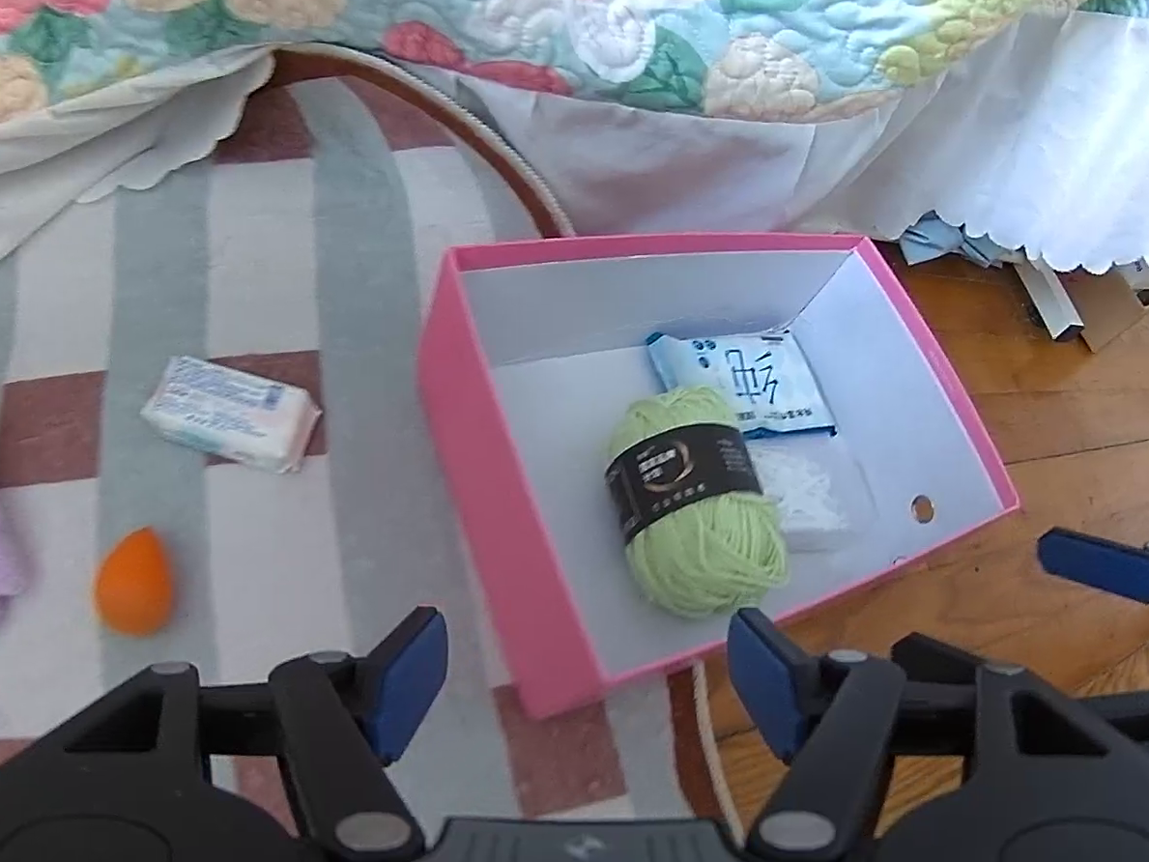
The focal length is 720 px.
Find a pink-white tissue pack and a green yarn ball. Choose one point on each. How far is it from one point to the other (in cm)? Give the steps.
Pink-white tissue pack: pixel (230, 414), depth ~ 34.3 cm
Green yarn ball: pixel (693, 524), depth ~ 33.7 cm
Gap across the image ~ 24.0 cm
Depth gap = 34.3 - 33.7 = 0.6 cm
Straight-line distance = sqrt(gap across the image**2 + depth gap**2) = sqrt(24.0**2 + 0.6**2) = 24.0 cm
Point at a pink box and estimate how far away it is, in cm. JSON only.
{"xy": [475, 476], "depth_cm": 33.2}
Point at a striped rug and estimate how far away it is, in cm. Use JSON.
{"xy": [89, 293], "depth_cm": 36.1}
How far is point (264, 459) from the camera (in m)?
0.348
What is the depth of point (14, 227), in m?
0.326
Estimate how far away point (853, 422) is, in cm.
47.8
